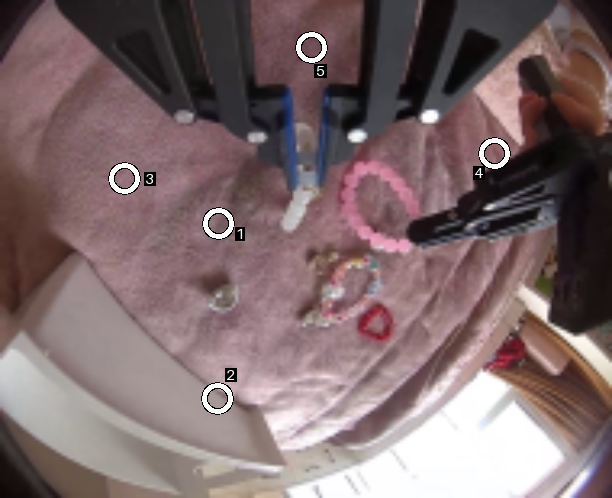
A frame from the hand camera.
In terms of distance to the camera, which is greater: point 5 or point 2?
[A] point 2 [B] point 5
A

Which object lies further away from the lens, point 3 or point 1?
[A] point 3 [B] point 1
B

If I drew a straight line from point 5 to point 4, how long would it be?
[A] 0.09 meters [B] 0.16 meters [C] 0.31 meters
C

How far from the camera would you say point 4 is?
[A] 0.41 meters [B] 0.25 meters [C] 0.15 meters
B

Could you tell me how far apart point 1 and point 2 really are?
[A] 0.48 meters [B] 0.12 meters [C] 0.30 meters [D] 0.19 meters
D

